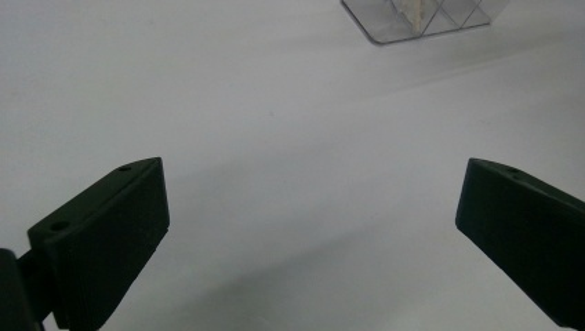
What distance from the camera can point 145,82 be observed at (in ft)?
0.56

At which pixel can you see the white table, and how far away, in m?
(207,104), 0.170 m

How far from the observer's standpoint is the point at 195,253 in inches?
5.13

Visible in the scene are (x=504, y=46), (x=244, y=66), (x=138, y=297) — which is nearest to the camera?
(x=138, y=297)

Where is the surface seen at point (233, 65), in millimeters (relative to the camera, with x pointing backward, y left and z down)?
(-188, 37, -63)

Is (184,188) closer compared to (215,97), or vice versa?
(184,188)

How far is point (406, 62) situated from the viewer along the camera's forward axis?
21.6 cm

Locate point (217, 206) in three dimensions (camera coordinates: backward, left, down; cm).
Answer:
(-14.2, 3.6, 1.9)

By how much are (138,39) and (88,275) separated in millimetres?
170

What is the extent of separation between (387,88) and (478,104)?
0.07 metres

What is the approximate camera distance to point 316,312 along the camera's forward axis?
12.7cm

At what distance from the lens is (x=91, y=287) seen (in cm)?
6.1

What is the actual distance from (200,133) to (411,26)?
186 millimetres

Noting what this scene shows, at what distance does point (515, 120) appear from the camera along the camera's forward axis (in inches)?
8.06

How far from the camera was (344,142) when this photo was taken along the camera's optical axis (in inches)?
6.78

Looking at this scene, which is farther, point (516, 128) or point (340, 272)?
point (516, 128)

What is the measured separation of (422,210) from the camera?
0.522 ft

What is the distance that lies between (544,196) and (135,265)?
0.323ft
